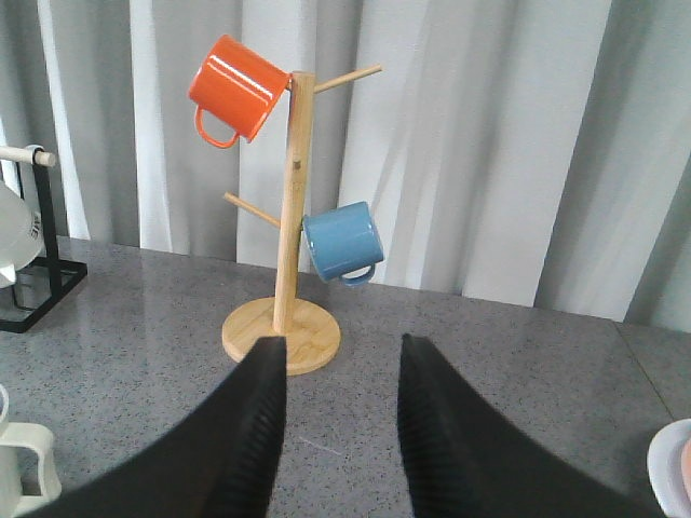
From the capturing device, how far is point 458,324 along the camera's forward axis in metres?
0.67

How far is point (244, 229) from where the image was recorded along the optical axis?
2.396 ft

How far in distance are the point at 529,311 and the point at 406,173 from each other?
0.837 ft

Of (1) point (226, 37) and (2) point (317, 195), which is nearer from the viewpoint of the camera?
(1) point (226, 37)

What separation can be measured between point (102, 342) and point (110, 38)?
0.36 metres

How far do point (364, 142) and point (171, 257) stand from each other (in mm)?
312

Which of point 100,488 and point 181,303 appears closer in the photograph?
point 100,488

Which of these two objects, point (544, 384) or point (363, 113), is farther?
point (363, 113)

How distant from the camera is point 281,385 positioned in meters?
0.10

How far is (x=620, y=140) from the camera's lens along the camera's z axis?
0.62m

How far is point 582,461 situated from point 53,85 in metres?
0.71

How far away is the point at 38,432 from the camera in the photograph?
1.151 feet

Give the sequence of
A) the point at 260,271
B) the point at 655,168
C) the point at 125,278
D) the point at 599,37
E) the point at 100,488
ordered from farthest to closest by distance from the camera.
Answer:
1. the point at 260,271
2. the point at 125,278
3. the point at 655,168
4. the point at 599,37
5. the point at 100,488

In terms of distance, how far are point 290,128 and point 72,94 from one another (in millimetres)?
339

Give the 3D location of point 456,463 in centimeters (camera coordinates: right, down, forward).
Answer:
(1.5, 2.9, 7.0)

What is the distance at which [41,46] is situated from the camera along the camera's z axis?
65.1 centimetres

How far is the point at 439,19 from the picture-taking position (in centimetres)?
57.4

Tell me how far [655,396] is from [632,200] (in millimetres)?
224

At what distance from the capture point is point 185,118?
672mm

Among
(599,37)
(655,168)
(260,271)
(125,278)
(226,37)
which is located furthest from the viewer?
(260,271)

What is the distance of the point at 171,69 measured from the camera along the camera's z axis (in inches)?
24.80

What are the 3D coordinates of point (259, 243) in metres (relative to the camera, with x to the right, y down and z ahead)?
(-0.113, -0.004, 0.731)

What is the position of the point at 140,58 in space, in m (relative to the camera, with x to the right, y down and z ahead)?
(-0.234, -0.219, 0.625)
